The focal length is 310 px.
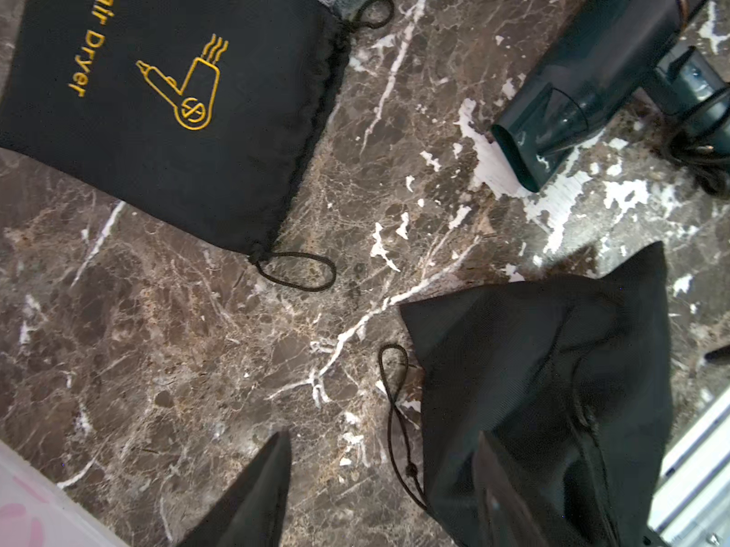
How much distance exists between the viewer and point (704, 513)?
26.3 cm

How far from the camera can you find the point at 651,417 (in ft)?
0.601

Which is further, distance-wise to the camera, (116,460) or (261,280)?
(116,460)

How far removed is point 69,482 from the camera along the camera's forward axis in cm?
30.3

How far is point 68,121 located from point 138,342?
0.589 ft

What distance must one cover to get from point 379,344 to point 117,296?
0.236 m

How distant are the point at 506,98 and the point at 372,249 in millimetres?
163

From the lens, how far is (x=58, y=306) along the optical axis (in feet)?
0.949

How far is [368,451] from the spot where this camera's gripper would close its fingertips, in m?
0.212

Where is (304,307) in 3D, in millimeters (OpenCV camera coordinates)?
(-53, 28, 274)

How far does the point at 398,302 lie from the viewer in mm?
268

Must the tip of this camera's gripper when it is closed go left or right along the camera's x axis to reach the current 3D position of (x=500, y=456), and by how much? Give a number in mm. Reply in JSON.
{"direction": "right", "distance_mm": 30}

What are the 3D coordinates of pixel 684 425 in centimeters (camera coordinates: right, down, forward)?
(28.7, 12.8, 26.0)

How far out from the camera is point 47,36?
253 millimetres

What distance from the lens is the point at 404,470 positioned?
27.9 cm

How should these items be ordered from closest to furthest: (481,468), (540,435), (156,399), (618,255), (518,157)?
(481,468), (540,435), (518,157), (618,255), (156,399)

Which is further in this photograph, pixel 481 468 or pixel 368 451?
pixel 368 451

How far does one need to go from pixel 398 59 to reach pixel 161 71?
191 mm

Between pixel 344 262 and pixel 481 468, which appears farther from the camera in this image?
pixel 344 262

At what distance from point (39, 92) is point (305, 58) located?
0.710ft

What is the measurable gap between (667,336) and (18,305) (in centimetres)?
52.0

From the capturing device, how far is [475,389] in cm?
20.4

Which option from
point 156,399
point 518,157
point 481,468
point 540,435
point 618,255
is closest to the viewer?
point 481,468

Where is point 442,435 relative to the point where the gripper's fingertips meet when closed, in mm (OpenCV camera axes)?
(49, 54, 114)

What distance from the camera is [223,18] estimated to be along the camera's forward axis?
0.247m

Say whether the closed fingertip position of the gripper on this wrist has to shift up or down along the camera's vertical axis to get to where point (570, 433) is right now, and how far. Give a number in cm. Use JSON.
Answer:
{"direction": "down", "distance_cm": 4.2}

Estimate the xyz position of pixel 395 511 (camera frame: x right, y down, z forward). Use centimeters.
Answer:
(2.9, 20.7, 28.3)
